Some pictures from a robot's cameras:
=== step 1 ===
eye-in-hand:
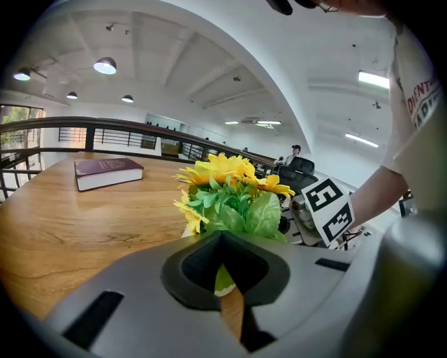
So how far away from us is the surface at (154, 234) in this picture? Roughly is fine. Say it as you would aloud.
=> Sixteen centimetres.
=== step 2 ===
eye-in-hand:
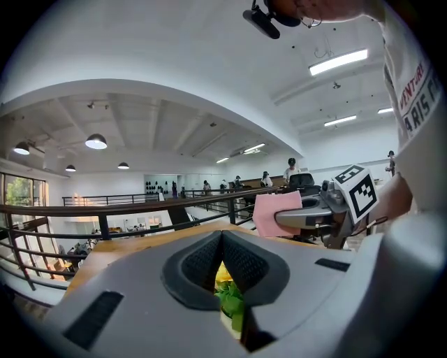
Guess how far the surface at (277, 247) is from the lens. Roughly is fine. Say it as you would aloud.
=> Seven centimetres.
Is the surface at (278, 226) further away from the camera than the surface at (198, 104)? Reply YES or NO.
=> NO.
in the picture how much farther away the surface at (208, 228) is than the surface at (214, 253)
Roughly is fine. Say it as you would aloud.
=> Sixty-eight centimetres.
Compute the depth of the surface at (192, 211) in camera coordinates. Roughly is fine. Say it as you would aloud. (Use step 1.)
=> Eleven centimetres.
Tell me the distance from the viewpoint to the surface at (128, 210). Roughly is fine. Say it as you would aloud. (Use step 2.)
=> Sixty-two centimetres.
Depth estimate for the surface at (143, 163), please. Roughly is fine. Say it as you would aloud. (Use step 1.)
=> Fifty-one centimetres.
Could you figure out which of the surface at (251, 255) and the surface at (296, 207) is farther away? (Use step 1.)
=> The surface at (296, 207).
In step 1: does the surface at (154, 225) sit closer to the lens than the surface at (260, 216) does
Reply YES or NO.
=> NO.
